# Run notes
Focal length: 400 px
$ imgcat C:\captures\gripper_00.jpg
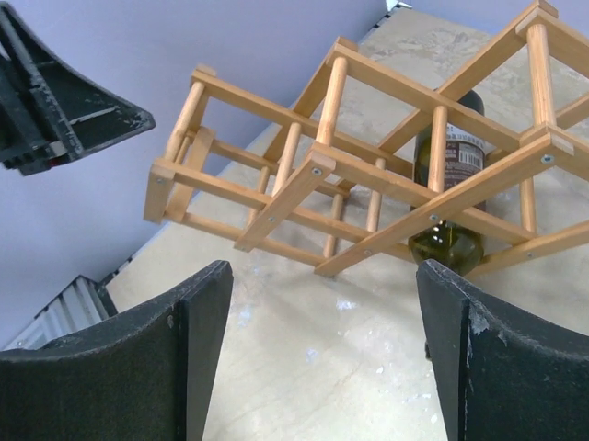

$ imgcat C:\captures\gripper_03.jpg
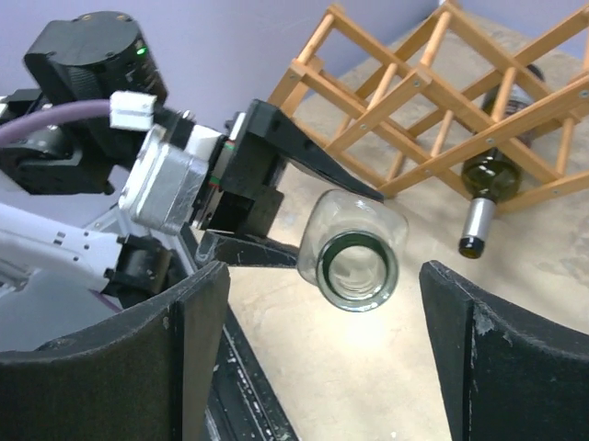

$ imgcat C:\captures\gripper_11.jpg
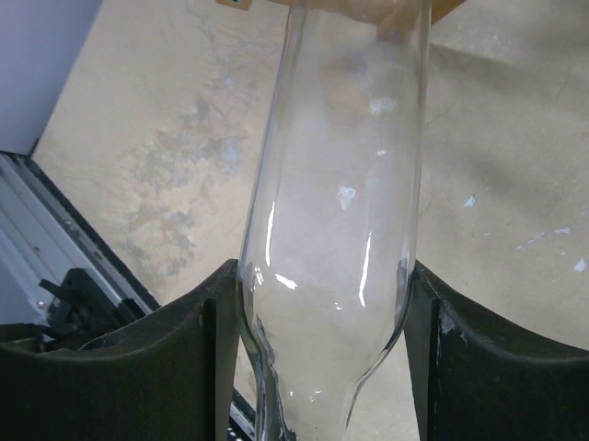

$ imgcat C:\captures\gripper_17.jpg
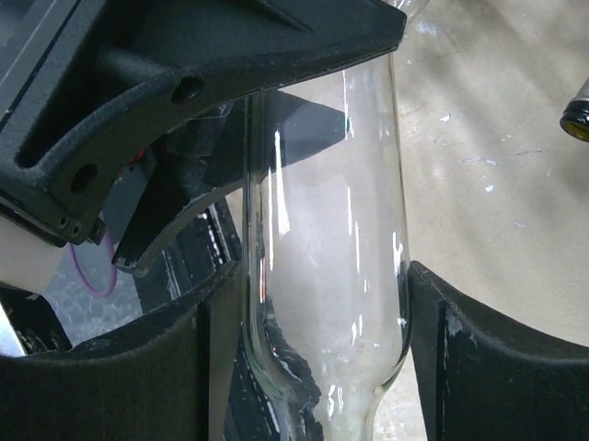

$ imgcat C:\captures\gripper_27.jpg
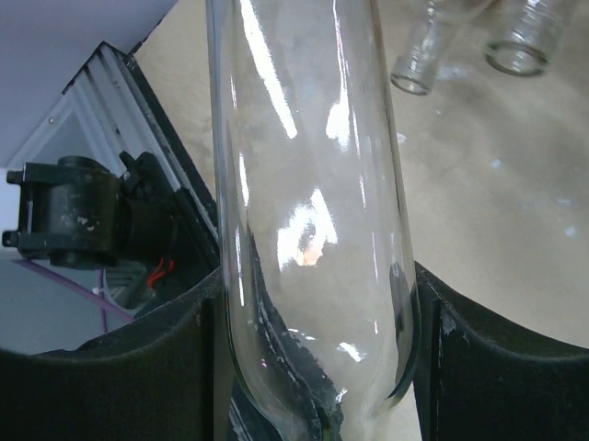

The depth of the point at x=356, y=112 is 11.6 centimetres.
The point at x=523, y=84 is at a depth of 29.1 centimetres.
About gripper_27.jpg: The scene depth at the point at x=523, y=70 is 17.0 centimetres.
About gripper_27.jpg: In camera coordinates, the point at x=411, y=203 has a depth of 32.3 centimetres.
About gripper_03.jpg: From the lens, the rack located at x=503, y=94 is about 43.5 centimetres away.
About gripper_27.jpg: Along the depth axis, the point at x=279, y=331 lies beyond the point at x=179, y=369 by 2.7 centimetres.
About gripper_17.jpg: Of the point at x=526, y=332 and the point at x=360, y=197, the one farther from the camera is the point at x=360, y=197.
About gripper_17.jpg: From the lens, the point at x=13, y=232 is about 12.6 centimetres away.
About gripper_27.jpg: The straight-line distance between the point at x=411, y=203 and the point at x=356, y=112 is 22.2 centimetres.
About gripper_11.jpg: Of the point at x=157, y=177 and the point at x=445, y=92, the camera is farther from the point at x=157, y=177.
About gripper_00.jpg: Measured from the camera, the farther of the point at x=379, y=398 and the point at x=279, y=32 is the point at x=279, y=32.
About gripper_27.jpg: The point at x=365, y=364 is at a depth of 10.2 centimetres.
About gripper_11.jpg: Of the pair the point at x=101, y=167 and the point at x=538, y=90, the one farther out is the point at x=101, y=167.
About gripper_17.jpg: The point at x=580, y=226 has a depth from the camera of 28.2 centimetres.
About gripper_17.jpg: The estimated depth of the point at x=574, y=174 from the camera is 28.8 centimetres.
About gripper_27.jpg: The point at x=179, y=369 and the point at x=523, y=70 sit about 18.2 centimetres from each other.
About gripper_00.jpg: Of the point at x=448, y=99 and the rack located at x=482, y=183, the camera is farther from the point at x=448, y=99.
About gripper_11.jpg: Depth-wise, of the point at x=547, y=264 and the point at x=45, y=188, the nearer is the point at x=547, y=264.
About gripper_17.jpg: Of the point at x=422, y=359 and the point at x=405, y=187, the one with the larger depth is the point at x=405, y=187.
